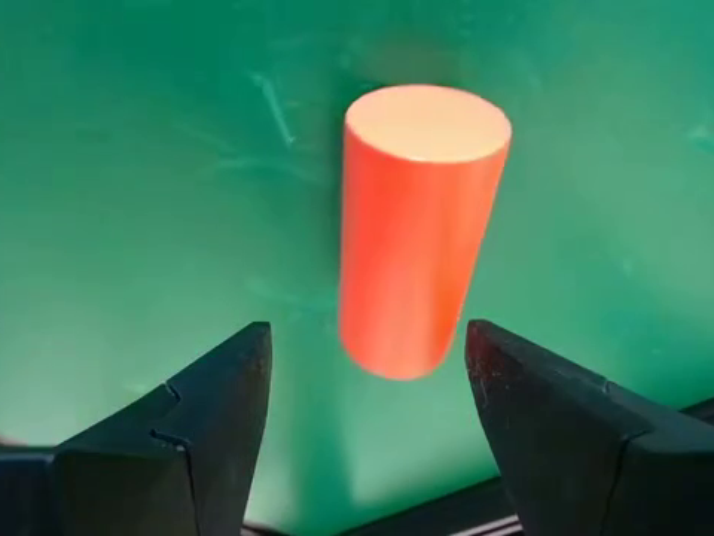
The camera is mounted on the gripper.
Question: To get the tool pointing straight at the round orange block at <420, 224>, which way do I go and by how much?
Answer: right 0.6 centimetres / up 2.9 centimetres

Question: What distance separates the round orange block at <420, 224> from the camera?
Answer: 9.5 centimetres

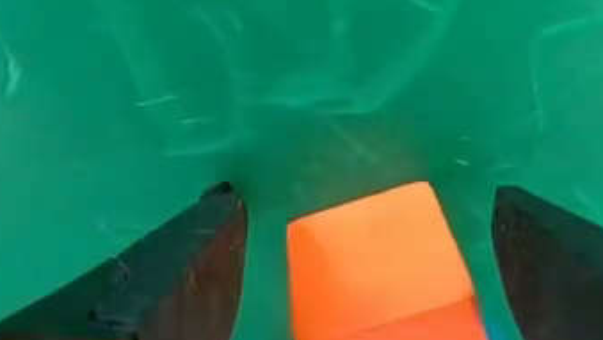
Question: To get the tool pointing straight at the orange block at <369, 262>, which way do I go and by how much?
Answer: left 0.1 centimetres / down 0.5 centimetres

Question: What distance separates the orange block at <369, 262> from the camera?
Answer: 10.2 centimetres

